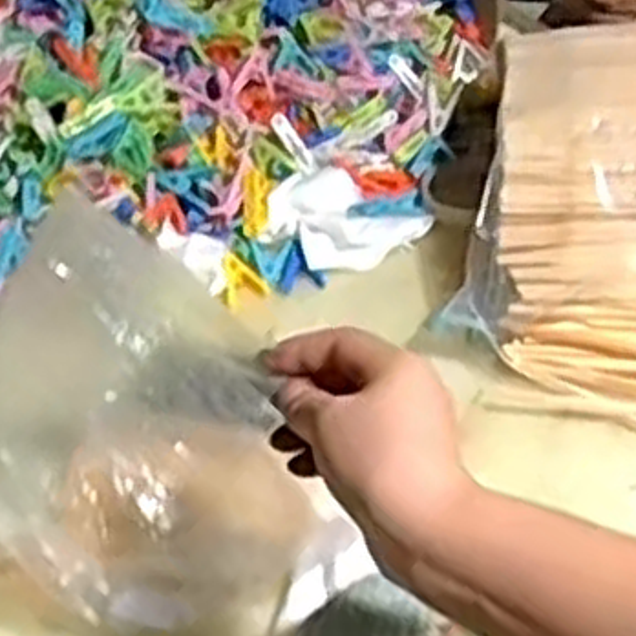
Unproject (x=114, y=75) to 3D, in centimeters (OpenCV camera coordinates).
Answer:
(-17.6, -21.0, 108.2)

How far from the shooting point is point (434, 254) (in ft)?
3.191

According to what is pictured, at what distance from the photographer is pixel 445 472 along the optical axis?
0.471 meters

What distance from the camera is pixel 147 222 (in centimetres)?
100.2

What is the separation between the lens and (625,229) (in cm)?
83.3

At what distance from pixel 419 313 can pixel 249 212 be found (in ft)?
0.550

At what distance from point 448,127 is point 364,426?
0.652m

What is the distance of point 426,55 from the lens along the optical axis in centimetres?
114.3

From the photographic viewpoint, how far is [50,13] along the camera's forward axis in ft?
3.676

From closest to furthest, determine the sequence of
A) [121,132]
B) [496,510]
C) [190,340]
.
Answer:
[496,510] → [190,340] → [121,132]

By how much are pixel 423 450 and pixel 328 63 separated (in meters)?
0.688

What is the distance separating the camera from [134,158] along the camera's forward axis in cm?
104.4

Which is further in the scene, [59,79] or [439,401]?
[59,79]

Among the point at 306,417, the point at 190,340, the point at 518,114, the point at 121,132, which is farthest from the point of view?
the point at 121,132

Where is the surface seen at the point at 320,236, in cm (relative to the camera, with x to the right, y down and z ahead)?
(0.3, -6.5, 98.7)

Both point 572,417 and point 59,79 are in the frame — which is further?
point 59,79

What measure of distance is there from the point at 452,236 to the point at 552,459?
0.247 m

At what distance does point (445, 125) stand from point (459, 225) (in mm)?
151

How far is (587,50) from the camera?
0.979 metres

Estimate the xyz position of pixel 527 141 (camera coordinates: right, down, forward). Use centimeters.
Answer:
(15.3, -12.9, 89.1)

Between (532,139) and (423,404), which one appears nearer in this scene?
(423,404)

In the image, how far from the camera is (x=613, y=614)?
1.404 ft

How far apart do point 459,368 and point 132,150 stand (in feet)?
1.171
